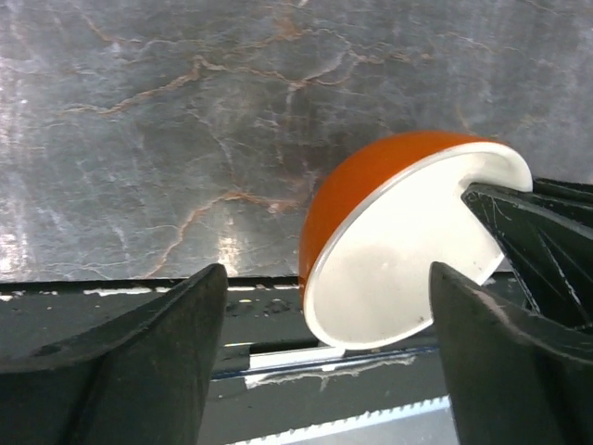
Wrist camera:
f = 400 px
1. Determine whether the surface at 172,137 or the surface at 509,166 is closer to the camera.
the surface at 509,166
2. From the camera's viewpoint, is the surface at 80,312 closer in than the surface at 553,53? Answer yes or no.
yes
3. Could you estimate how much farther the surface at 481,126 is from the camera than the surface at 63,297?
6.1 centimetres
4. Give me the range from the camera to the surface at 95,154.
18.8 centimetres
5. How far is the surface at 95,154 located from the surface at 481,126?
23.1 centimetres
